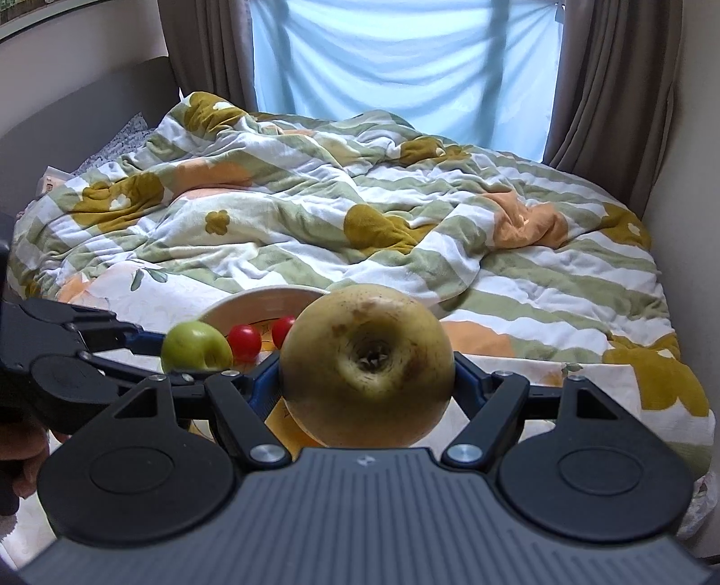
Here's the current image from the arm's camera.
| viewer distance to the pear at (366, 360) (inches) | 4.2 |
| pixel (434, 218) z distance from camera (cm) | 71.0 |
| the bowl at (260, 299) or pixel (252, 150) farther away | pixel (252, 150) |
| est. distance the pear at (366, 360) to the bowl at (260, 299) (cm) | 20.6 |
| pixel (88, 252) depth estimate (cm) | 65.8 |
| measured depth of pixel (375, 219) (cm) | 64.6 |
